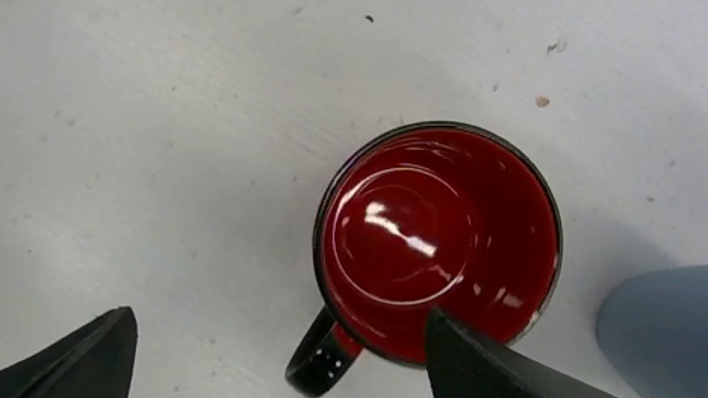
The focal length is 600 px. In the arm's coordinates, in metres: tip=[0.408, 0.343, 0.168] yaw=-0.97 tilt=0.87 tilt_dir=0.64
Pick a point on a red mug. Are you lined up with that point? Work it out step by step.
Red mug: pixel (439, 218)
Spot straight below the gripper: (293, 265)
Gap right in the picture ~ 0.070 m
Gap up in the picture ~ 0.024 m
Picture right, in the arm's axes = (cos(yaw), sin(yaw)) = (cos(-0.97), sin(-0.97)) = (0.565, -0.825)
Picture up, in the arm's axes = (-sin(yaw), cos(yaw)) = (0.825, 0.565)
Move = gap right * picture right + gap up * picture up = 0.070 * (0.565, -0.825) + 0.024 * (0.825, 0.565) = (0.059, -0.044) m
Goal = tip + move = (0.408, 0.343) + (0.059, -0.044) = (0.467, 0.299) m
Distance to move = sqrt(0.059**2 + (-0.044)**2) = 0.074 m
Lined up (within 0.02 m)? 0.074 >= 0.02, so no
